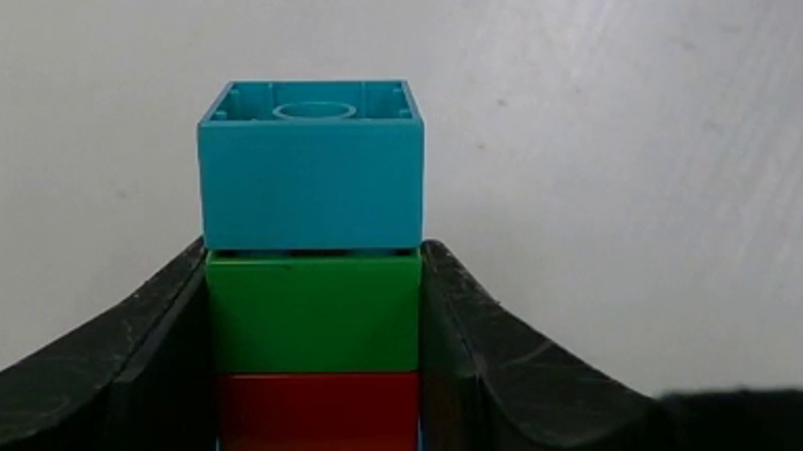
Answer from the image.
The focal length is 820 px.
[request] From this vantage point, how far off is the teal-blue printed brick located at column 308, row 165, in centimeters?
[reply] 12.1cm
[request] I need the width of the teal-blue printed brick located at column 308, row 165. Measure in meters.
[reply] 0.033m
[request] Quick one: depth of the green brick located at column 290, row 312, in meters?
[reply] 0.125m
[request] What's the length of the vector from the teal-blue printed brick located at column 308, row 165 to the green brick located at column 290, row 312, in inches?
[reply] 0.9in
